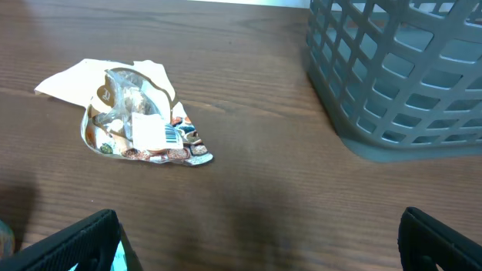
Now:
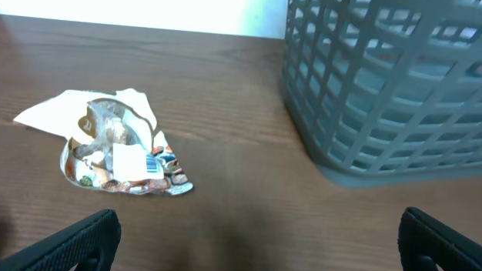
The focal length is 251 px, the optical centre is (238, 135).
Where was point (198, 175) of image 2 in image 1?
[218, 147]
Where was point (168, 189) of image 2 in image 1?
[187, 160]
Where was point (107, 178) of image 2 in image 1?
[127, 147]
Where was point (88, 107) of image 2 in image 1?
[106, 75]
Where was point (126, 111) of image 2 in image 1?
[144, 81]
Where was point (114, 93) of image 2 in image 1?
[132, 63]
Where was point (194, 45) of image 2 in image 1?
[212, 16]
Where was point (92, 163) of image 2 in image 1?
[111, 131]
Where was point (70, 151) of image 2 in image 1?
[89, 119]
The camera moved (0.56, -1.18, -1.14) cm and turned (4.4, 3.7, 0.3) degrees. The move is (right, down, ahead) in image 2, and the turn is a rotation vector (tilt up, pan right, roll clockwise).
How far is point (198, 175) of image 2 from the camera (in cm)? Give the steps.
Same point in image 1: (218, 147)
Lens distortion: small
Without the rotation = (218, 147) rotated by (-4.4, -3.7, -0.3) degrees = (201, 167)
Disparity in y = 167 − 175 = -8 px, too small to triangulate
Estimated depth ≈ 28.6 cm
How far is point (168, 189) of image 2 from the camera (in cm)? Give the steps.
Same point in image 1: (187, 160)
Lens distortion: small
Without the rotation = (187, 160) rotated by (-4.4, -3.7, -0.3) degrees = (169, 181)
Disparity in y = 181 − 189 = -8 px, too small to triangulate
Estimated depth ≈ 25.5 cm
